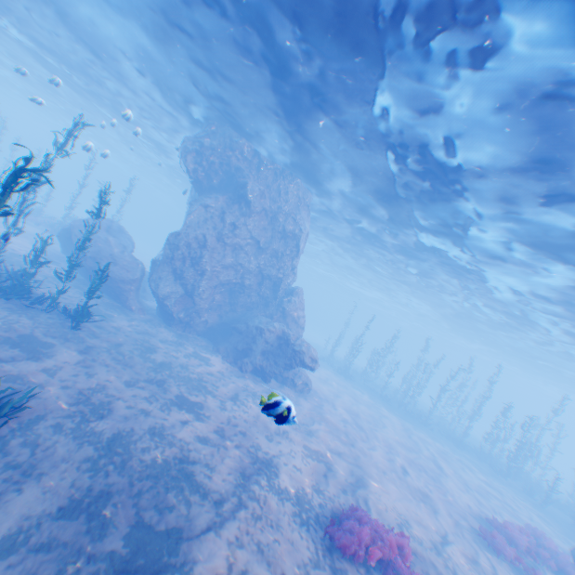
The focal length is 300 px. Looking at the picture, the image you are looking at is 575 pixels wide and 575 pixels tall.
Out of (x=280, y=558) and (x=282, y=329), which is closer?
(x=280, y=558)

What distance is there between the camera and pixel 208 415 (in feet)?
34.3

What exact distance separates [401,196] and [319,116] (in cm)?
630

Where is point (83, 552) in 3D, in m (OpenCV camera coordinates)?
(-3.48, 4.49, 4.97)

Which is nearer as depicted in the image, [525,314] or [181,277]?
[181,277]

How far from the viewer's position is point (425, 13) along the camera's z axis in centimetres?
736

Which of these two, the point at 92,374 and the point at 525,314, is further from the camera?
the point at 525,314

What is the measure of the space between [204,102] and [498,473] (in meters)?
34.7

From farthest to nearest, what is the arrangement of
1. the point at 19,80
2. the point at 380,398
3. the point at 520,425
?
the point at 19,80 > the point at 380,398 > the point at 520,425

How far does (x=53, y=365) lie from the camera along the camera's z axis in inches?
350

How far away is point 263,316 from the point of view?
2076 cm

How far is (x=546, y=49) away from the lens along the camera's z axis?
685cm

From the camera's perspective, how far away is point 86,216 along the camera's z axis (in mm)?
58129

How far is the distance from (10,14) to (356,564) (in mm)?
33711

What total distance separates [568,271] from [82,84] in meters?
37.2

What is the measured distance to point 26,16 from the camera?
18373 mm

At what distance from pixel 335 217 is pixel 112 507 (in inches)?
917

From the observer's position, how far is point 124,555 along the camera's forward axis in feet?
16.9

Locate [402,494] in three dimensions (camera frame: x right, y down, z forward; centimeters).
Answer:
(472, 853, 1223)

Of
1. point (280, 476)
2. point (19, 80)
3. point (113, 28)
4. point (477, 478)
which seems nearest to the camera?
point (280, 476)

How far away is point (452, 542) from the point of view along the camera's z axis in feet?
34.9

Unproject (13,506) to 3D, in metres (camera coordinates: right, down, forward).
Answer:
(-4.92, 3.93, 5.24)

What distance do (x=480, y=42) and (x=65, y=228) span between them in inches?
925
